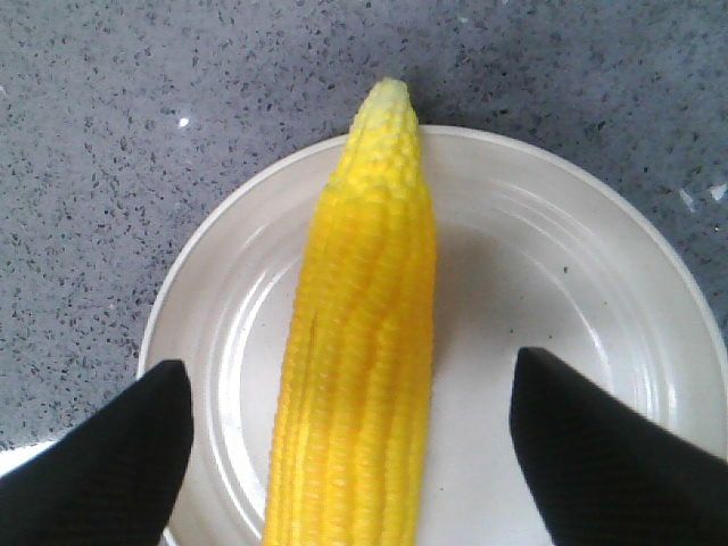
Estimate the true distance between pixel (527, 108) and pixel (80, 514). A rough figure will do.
About 19 cm.

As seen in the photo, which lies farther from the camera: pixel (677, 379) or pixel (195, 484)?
Pixel (195, 484).

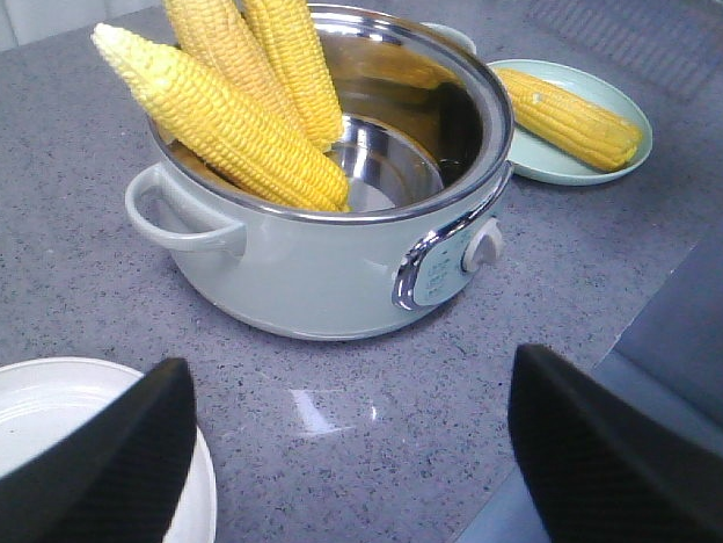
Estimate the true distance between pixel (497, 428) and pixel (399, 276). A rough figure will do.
About 13 cm.

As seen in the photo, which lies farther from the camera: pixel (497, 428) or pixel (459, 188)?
Pixel (497, 428).

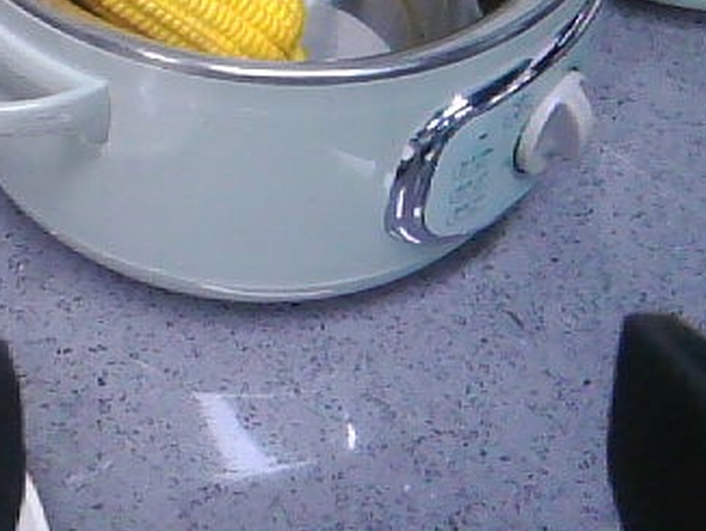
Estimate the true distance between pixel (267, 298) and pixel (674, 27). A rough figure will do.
About 28 cm.

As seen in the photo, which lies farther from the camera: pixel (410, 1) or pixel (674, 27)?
Pixel (674, 27).

